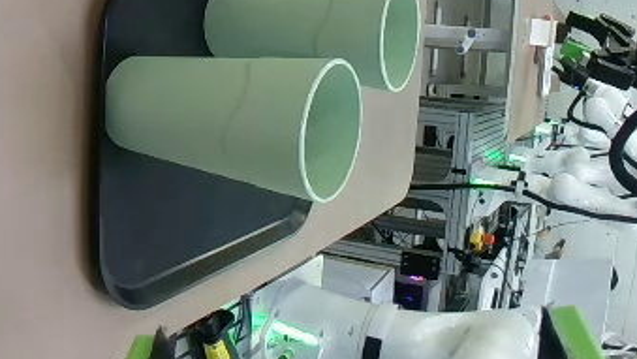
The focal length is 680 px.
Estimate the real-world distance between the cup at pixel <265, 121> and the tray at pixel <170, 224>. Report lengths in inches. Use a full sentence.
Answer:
The estimated distance from the tray at pixel <170, 224> to the cup at pixel <265, 121> is 7.9 in.
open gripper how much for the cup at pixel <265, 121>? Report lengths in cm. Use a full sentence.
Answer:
The physical width of the cup at pixel <265, 121> comes out to 7.1 cm.
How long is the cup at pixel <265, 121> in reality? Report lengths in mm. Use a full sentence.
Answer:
From one end to the other, the cup at pixel <265, 121> is roughly 170 mm.
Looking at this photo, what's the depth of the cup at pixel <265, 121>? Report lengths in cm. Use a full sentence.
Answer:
The distance from the camera to the cup at pixel <265, 121> is 37.4 cm.
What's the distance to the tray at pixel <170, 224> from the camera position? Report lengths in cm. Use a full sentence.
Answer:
The distance from the camera to the tray at pixel <170, 224> is 52.2 cm.
